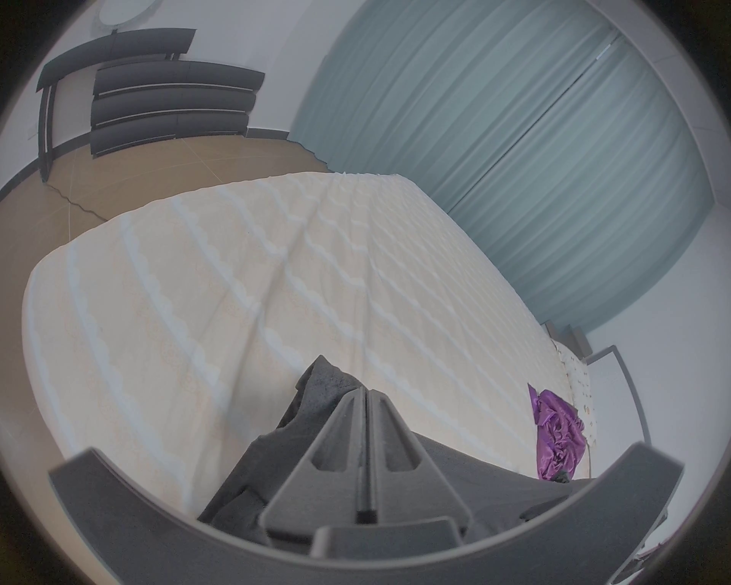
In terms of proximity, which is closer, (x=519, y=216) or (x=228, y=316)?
(x=228, y=316)

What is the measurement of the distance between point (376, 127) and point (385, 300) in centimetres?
159.9

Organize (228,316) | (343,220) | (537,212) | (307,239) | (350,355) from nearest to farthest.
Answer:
(228,316), (350,355), (307,239), (343,220), (537,212)

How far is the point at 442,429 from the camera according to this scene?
230mm

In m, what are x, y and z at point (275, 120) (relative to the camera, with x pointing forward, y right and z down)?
(1.314, -0.782, -1.521)

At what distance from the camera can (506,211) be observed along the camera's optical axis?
3.791ft

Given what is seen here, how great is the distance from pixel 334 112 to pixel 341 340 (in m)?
1.923

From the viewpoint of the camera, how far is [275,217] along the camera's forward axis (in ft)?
0.910

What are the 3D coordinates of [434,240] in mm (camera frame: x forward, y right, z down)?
(630, 235, -173)

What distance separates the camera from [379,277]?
34.1 cm

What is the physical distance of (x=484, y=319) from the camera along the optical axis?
0.514 m

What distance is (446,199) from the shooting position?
51.86 inches

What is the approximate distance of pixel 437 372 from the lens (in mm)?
288

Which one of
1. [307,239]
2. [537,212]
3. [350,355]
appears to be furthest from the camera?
[537,212]

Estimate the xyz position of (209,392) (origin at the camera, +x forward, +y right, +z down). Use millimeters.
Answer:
(127, -128, 83)

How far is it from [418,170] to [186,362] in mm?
1626

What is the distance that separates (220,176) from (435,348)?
1278 millimetres

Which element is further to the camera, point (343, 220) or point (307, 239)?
point (343, 220)

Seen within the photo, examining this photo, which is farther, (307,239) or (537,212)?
(537,212)

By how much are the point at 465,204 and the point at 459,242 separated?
2.160 ft

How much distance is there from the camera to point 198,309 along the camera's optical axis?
0.155 meters

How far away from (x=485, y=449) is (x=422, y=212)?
795mm

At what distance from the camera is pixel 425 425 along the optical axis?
8.75 inches
